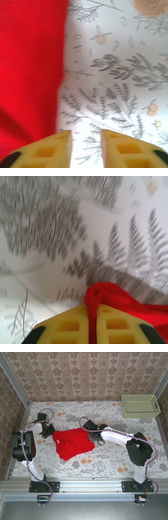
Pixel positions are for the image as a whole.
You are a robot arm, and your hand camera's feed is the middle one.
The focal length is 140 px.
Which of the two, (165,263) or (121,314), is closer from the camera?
(121,314)

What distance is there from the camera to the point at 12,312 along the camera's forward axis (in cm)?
9.8

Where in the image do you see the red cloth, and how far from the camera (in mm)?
(101, 297), 105 mm

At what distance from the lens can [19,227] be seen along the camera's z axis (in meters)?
0.092

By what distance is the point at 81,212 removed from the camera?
9.9 centimetres

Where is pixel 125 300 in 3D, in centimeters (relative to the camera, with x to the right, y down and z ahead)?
(3.4, 3.3, 10.9)

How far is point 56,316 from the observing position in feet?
0.241

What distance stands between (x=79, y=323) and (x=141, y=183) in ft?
0.369

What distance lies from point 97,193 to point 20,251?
0.225 ft

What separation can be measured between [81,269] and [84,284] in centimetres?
1.2

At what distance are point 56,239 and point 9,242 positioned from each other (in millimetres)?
30

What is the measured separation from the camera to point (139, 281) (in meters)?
0.120

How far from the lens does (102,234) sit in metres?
0.106

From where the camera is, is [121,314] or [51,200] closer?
[121,314]

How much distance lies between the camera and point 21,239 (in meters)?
0.093

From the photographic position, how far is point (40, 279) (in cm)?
10.0

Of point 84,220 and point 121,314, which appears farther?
point 84,220

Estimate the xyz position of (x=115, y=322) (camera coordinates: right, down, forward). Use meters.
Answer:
(0.017, 0.033, 0.071)
